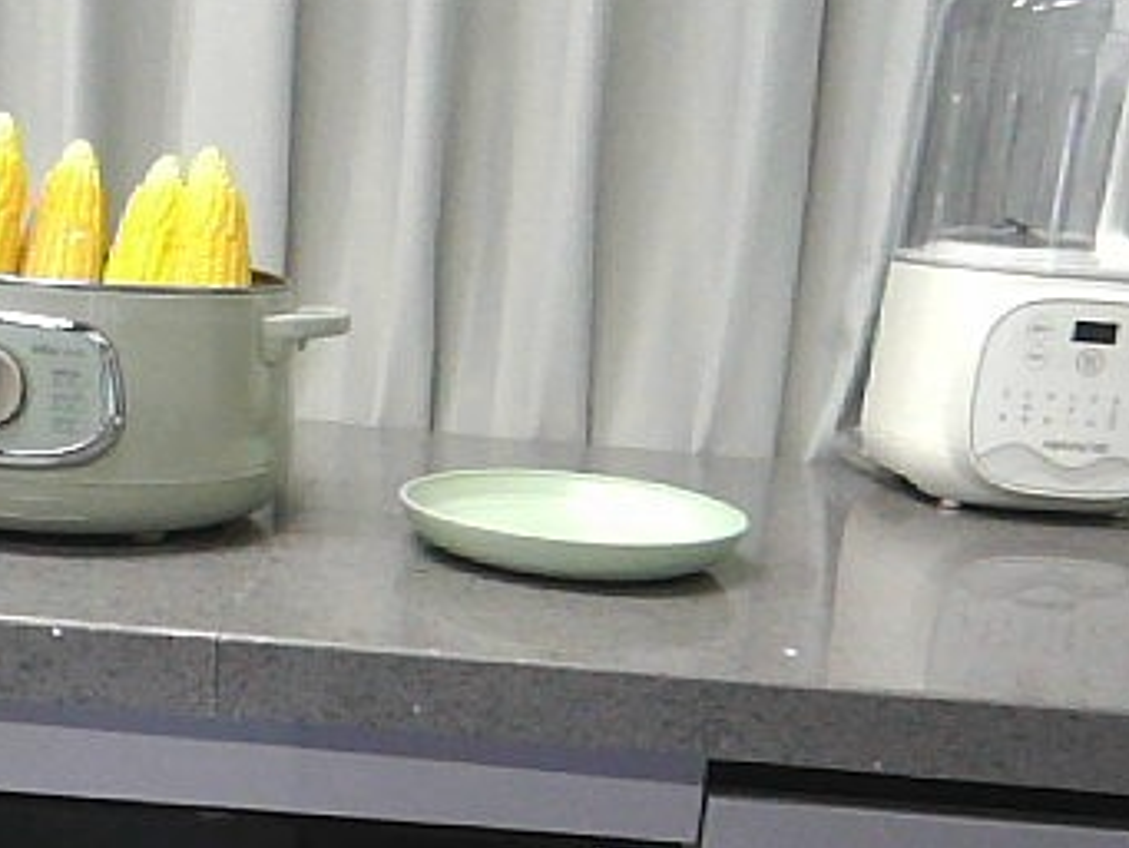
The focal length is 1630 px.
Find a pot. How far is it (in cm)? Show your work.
Pixel: (8, 405)
Endpoints: (56, 530), (77, 282)
Size in pixels = √((77 − 56)² + (530 − 282)²) = 249 px
True size ≈ 12.4 cm
Depth = focal length × true size / size in pixels = 1630 × 12.4 / 249 = 81.2 cm
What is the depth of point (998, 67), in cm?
118.5
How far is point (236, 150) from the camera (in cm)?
127.5
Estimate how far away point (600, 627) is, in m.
0.791
